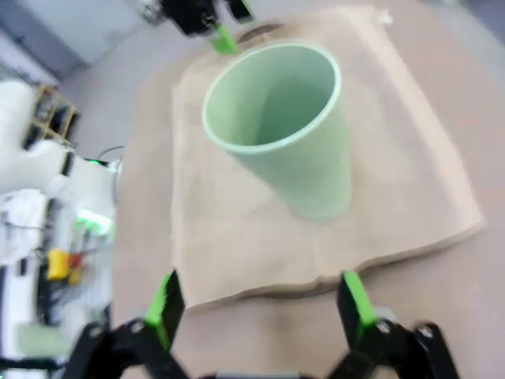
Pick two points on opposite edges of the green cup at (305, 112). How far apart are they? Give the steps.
Physical size ≈ 7.8 cm
Edge pixels: (255, 174), (339, 72)
Size in the image = √((339 − 255)² + (174 − 72)²) = 132 px
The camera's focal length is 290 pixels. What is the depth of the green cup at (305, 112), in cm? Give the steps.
Distance from the camera = focal length × physical size / size in the image = 290 × 7.8 / 132 = 17.1 cm
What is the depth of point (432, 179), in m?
0.232
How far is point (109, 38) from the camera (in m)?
3.113
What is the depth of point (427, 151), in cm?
24.4
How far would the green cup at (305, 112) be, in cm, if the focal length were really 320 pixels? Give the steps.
Distance from the camera = focal length × physical size / size in the image = 320 × 7.8 / 132 = 18.9 cm
